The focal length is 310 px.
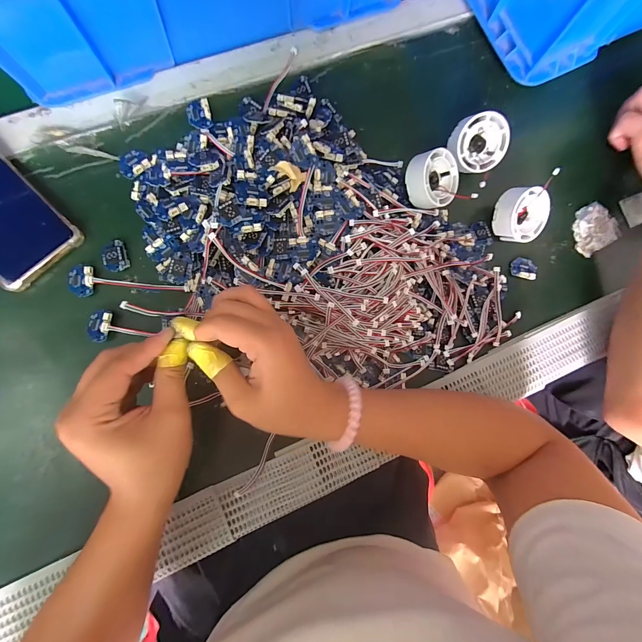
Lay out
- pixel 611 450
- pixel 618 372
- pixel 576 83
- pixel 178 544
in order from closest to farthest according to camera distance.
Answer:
pixel 178 544, pixel 618 372, pixel 576 83, pixel 611 450

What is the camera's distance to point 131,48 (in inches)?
11.22

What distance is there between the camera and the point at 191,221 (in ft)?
0.967

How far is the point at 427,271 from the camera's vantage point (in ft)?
1.008

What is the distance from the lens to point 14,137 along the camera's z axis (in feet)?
0.954

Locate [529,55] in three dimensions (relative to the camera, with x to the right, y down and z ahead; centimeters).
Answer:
(21.7, -27.5, 31.9)

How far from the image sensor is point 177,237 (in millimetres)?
296

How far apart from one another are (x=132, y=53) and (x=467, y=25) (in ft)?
1.181

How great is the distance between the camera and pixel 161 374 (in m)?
0.210

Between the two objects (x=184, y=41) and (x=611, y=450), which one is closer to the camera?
(x=184, y=41)

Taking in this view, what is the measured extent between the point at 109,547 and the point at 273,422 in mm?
136

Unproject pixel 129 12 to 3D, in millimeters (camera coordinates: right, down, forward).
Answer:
(-163, -263, 262)

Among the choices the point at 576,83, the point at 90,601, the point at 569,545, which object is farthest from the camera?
the point at 576,83

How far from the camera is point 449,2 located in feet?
1.153

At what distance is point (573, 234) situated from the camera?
36.0 centimetres

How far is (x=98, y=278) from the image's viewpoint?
0.288 metres

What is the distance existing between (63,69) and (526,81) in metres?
0.481

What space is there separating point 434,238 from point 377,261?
0.237ft

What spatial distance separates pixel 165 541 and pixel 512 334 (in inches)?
15.58

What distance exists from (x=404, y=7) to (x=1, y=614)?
0.703 m

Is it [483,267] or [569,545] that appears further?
[483,267]

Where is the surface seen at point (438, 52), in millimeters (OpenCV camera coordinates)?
(132, -301, 344)

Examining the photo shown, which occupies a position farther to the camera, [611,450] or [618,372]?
[611,450]
